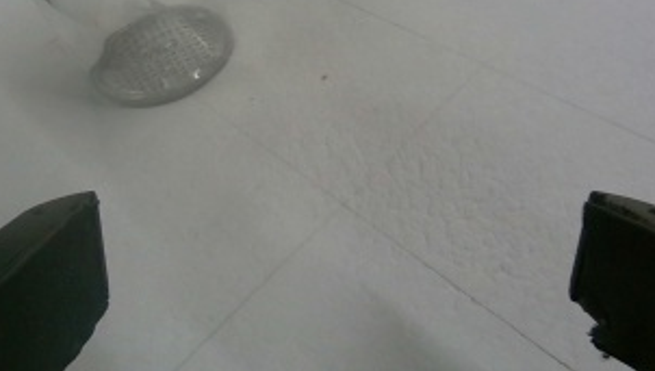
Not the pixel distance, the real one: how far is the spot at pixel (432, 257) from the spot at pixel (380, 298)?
1 in

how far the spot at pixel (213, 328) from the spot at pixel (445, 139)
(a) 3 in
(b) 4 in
b

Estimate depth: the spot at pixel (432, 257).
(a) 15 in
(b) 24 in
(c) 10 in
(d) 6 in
d

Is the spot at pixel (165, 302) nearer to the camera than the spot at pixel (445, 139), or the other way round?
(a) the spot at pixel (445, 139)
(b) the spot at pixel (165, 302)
b

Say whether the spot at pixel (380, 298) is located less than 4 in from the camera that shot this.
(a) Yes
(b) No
b

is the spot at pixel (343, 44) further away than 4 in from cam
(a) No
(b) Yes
b

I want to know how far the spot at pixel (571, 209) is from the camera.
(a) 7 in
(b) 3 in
a

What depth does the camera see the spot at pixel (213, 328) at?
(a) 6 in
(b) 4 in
a

